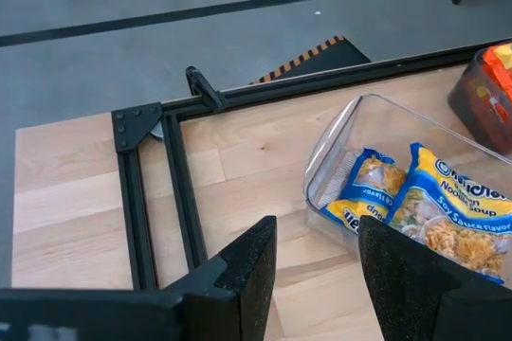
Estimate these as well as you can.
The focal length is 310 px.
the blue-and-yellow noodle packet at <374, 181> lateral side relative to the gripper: right
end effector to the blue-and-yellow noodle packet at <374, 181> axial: 8.8 inches
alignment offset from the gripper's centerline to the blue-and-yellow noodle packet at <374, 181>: 3.4 inches to the right, 2.7 inches down
